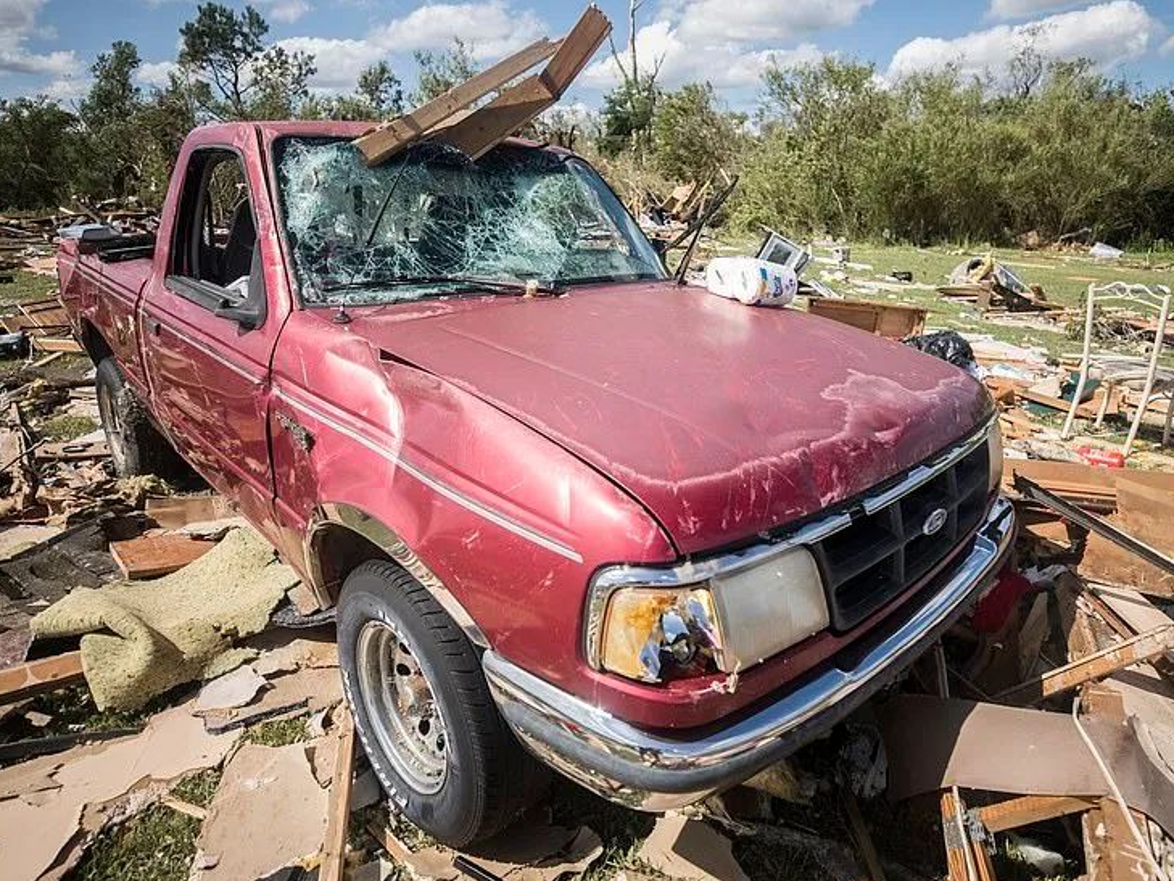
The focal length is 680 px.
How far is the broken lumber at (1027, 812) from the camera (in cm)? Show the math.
Edge pixels: (982, 825), (1094, 798)
True span: about 33.6 cm
Span in the image = sqrt((1094 - 982)^2 + (825 - 798)^2) = 115 px
Depth = focal length * true span / span in the image = 680 * 33.6 / 115 = 198.7 cm
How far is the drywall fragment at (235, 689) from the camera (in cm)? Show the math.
Edge pixels: (194, 710), (263, 677)
True span: about 30.1 cm
Span in the image = sqrt((263 - 194)^2 + (710 - 677)^2) = 76 px
Depth = focal length * true span / span in the image = 680 * 30.1 / 76 = 269.3 cm
